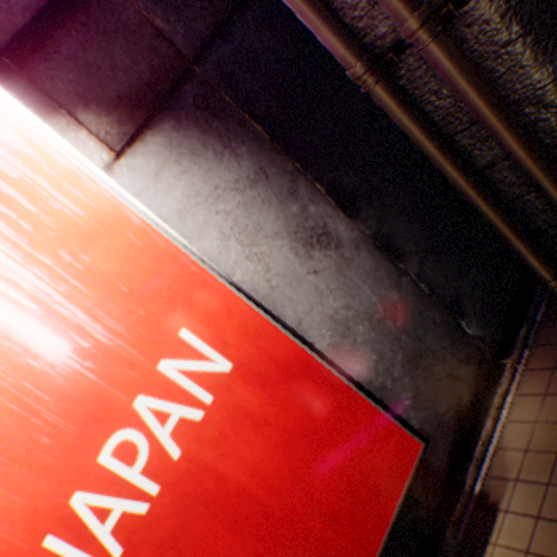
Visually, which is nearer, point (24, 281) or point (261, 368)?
point (24, 281)

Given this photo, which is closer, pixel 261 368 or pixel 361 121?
pixel 261 368

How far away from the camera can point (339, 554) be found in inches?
161

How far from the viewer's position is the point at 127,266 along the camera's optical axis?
3.71 meters

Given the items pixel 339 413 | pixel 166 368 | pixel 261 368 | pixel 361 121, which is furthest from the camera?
pixel 361 121

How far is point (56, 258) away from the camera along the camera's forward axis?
348 centimetres

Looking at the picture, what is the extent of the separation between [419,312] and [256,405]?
269cm

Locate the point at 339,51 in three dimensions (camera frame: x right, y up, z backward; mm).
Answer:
(424, 1599, -4150)

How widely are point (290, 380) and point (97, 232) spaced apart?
1798 millimetres

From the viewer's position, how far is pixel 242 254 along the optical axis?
5003mm

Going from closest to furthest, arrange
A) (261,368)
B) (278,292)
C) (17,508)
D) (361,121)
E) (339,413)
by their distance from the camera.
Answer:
1. (17,508)
2. (261,368)
3. (339,413)
4. (278,292)
5. (361,121)

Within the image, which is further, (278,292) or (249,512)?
(278,292)

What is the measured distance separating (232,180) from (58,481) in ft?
9.94

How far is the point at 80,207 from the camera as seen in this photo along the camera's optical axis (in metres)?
3.63

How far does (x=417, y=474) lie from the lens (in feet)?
18.1

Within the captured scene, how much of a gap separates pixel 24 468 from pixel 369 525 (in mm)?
2735

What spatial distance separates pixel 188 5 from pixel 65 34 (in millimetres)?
1230

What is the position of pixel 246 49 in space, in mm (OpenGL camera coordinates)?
(-327, 2146, -5479)

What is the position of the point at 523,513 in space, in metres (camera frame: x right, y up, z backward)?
(2.35, -2.27, -5.08)

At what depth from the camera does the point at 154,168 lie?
4.72 meters

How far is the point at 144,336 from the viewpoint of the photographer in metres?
3.66

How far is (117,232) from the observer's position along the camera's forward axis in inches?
147

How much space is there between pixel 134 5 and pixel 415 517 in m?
5.51
